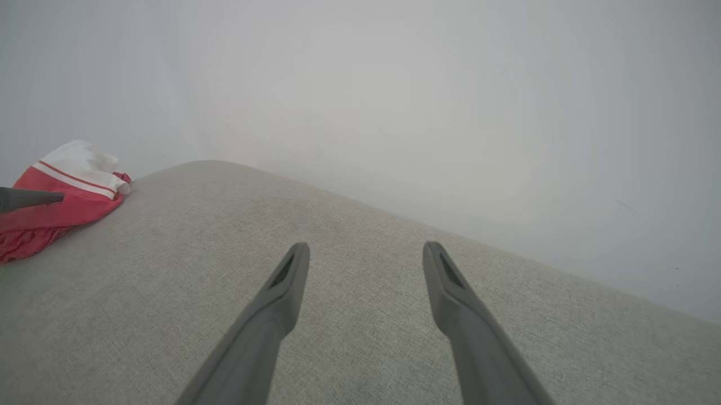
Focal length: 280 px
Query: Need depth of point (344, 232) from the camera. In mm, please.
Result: 317 mm
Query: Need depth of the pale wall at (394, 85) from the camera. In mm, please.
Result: 422 mm
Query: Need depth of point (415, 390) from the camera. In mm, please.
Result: 177 mm
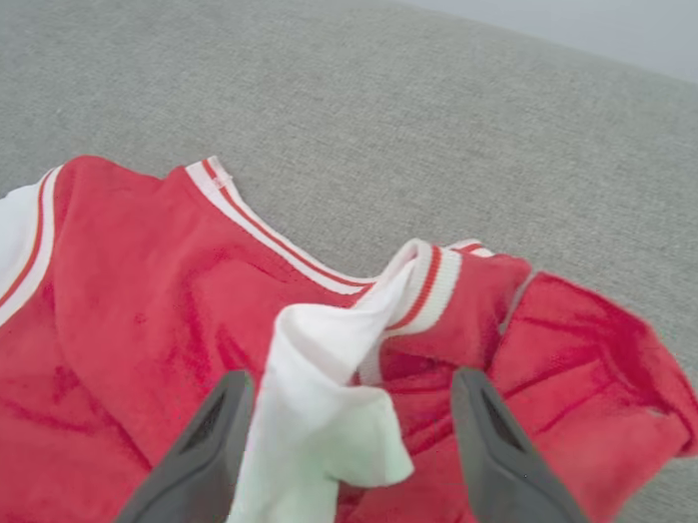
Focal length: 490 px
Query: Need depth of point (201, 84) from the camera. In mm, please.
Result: 317 mm
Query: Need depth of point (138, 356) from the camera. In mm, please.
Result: 189 mm
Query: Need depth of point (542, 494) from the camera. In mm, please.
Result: 73 mm
